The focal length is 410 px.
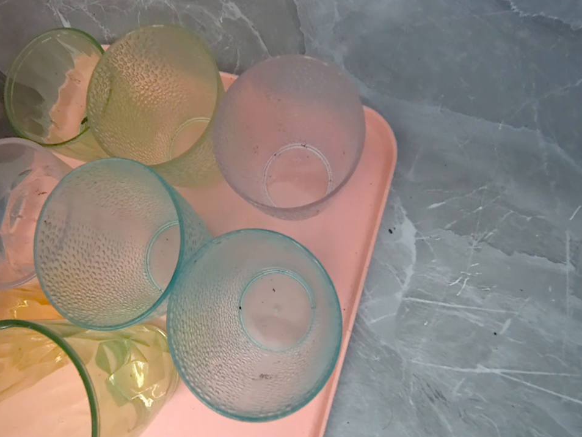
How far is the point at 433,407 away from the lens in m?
0.282

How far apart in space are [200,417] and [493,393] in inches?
7.80

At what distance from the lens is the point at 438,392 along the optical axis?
28.3 cm

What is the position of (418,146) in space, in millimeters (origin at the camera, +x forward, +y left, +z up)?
(310, -89, 47)

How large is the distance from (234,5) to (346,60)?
0.102 meters

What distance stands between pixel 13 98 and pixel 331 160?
20.8 centimetres

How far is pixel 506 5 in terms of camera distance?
12.69 inches

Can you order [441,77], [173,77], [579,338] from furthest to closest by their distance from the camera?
[441,77]
[579,338]
[173,77]

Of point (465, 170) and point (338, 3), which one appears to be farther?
point (338, 3)

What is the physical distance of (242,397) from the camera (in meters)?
0.177

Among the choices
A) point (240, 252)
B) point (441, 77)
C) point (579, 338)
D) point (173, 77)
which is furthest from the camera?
point (441, 77)

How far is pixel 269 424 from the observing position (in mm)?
282

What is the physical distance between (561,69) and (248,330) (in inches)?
11.08

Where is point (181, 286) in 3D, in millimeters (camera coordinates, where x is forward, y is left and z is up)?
(185, 52, -30)

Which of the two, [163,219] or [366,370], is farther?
[366,370]

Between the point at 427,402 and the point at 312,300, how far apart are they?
15.4 centimetres

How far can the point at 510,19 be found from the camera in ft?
1.052

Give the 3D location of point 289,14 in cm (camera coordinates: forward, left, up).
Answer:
(33.3, 0.3, 14.9)

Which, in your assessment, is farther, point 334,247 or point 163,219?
point 334,247

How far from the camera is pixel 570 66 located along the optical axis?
0.313 metres

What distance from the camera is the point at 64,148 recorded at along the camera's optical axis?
0.240m

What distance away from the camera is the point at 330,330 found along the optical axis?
178 mm

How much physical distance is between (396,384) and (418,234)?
9.7 centimetres
